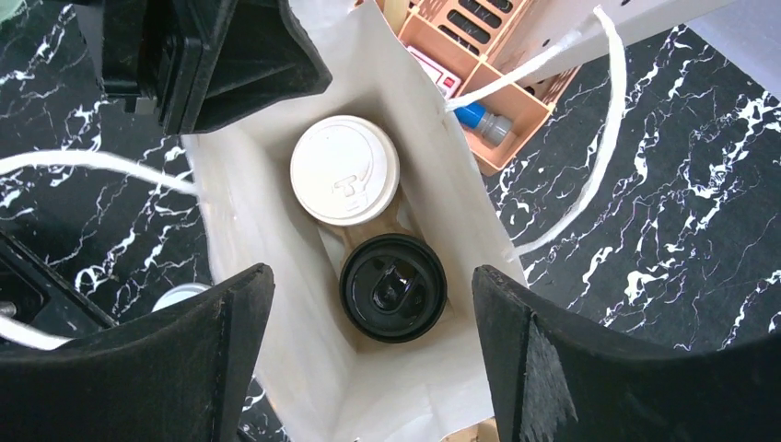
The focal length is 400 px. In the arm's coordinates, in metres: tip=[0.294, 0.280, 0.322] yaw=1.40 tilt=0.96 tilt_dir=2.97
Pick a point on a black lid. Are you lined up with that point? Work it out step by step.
Black lid: pixel (391, 283)
Going straight down, the gripper lands at: (377, 266)
Error right in the image ≈ 0.011 m
Error up in the image ≈ -0.012 m
Image right, in the arm's axes = (cos(yaw), sin(yaw)) = (cos(1.40), sin(1.40)) = (0.170, 0.985)
Image up, in the arm's axes = (-sin(yaw), cos(yaw)) = (-0.985, 0.170)
Move = error right × image right + error up × image up = 0.011 × (0.170, 0.985) + (-0.012) × (-0.985, 0.170) = (0.014, 0.009) m
New position = tip + move = (0.294, 0.280) + (0.014, 0.009) = (0.308, 0.289) m
Distance to move = √(0.014² + 0.009²) = 0.017 m
Lined up (within 0.02 m)? 0.017 < 0.02, so yes
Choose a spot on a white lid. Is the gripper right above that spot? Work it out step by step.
White lid: pixel (345, 157)
Going straight down, the gripper lands at: (377, 266)
Error right in the image ≈ -0.024 m
Error up in the image ≈ 0.086 m
Image right, in the arm's axes = (cos(yaw), sin(yaw)) = (cos(1.40), sin(1.40)) = (0.170, 0.985)
Image up, in the arm's axes = (-sin(yaw), cos(yaw)) = (-0.985, 0.170)
Move = error right × image right + error up × image up = -0.024 × (0.170, 0.985) + 0.086 × (-0.985, 0.170) = (-0.089, -0.009) m
New position = tip + move = (0.294, 0.280) + (-0.089, -0.009) = (0.205, 0.271) m
Distance to move = √((-0.089)² + (-0.009)²) = 0.089 m
Lined up (within 0.02 m)? 0.089 ≥ 0.02, so no
